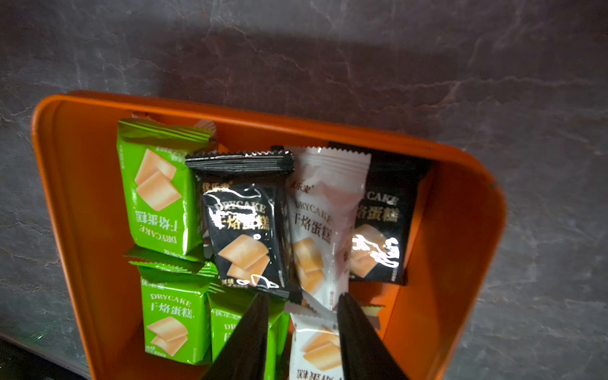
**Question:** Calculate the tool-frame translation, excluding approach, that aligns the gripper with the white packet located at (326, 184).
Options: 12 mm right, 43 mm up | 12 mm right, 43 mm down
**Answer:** 12 mm right, 43 mm up

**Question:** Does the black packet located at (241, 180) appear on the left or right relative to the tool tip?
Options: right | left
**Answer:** left

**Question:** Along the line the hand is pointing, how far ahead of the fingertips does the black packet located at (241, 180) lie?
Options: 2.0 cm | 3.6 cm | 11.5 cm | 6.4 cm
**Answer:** 3.6 cm

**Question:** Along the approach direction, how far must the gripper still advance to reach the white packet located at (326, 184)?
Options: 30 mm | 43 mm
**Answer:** 30 mm

